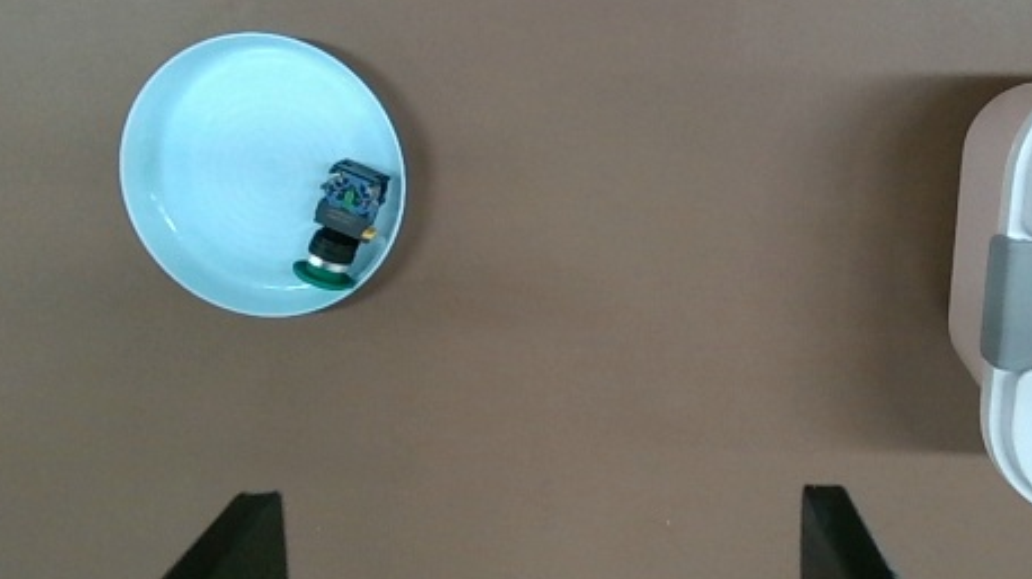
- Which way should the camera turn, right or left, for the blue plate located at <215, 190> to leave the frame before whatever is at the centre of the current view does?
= right
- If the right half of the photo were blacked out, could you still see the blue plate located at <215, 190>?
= yes
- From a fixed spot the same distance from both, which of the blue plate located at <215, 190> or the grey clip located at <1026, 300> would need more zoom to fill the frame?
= the grey clip
